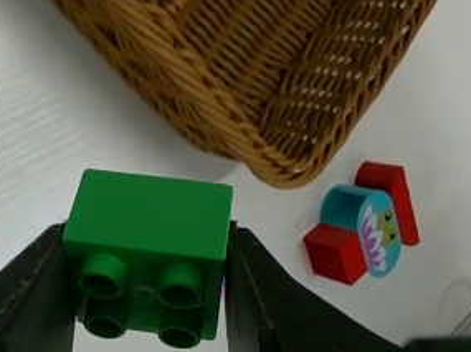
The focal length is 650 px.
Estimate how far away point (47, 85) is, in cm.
30.7
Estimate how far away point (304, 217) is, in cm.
42.9
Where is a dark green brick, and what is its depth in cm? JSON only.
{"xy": [146, 238], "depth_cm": 12.5}
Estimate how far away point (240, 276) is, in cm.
11.2
